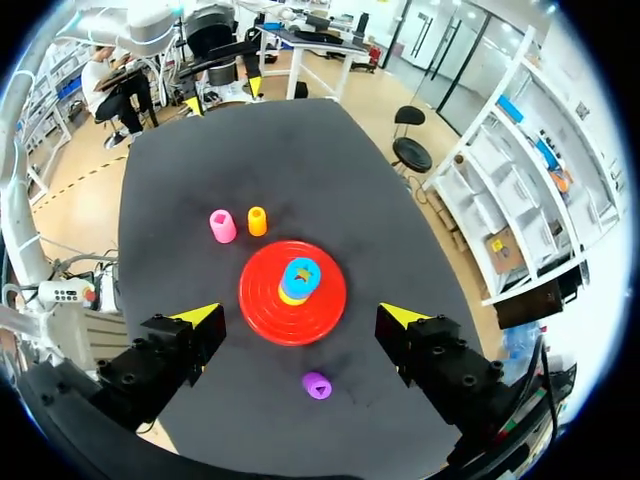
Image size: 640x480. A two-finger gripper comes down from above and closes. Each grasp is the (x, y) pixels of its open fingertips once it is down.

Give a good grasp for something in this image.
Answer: [[209, 235], [239, 221]]

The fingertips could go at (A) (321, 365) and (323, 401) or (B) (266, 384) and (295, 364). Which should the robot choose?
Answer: A

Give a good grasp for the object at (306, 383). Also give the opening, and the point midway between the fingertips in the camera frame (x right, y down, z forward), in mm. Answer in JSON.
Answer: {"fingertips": [[300, 393], [330, 374]], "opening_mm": 54, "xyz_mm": [12, 220, 253]}

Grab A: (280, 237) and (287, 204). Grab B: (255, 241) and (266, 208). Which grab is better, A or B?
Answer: B

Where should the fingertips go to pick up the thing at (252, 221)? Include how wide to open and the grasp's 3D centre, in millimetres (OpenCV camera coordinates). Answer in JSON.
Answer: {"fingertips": [[243, 226], [271, 222]], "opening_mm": 49, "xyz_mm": [-85, -16, 352]}

